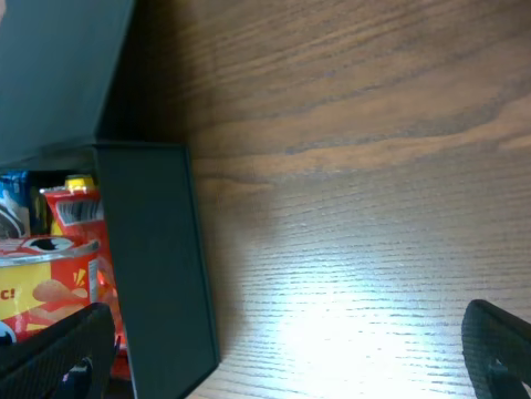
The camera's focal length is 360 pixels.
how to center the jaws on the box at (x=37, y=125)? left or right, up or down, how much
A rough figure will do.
left by 17 centimetres / up by 2 centimetres
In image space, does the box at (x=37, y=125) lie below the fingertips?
no
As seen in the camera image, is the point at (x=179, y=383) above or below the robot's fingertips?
below
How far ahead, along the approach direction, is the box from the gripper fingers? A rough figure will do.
roughly 17 centimetres
